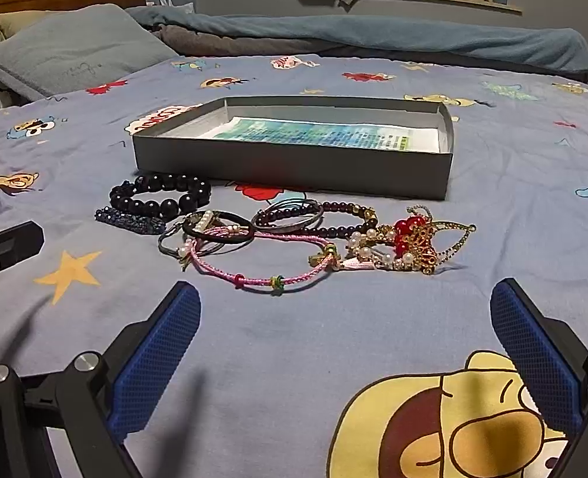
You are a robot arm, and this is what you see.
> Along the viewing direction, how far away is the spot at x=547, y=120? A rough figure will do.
431 millimetres
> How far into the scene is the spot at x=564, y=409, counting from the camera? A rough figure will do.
57 millimetres
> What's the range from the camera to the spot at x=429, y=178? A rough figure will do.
241 millimetres
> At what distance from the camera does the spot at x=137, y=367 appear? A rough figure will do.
77 millimetres
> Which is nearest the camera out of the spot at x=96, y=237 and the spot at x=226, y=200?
the spot at x=96, y=237
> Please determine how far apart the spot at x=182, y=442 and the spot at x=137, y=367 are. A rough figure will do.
52 millimetres
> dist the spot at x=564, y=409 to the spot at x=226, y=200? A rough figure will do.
252 millimetres
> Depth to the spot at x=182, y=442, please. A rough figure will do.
109 millimetres
